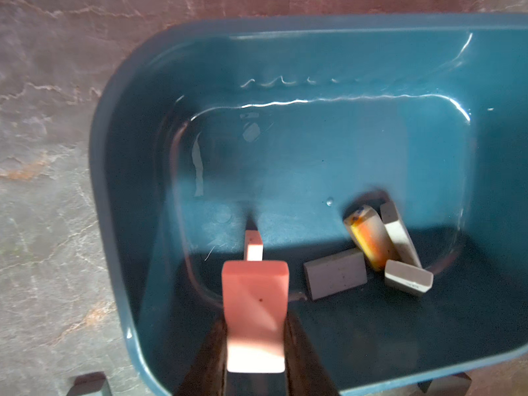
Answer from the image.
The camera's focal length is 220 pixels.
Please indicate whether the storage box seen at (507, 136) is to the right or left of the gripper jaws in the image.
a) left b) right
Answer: b
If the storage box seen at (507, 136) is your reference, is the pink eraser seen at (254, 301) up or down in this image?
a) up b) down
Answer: b
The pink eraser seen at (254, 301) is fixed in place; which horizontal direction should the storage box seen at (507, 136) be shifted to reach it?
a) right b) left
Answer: b
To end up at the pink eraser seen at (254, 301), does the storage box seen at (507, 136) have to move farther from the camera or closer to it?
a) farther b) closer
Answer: b
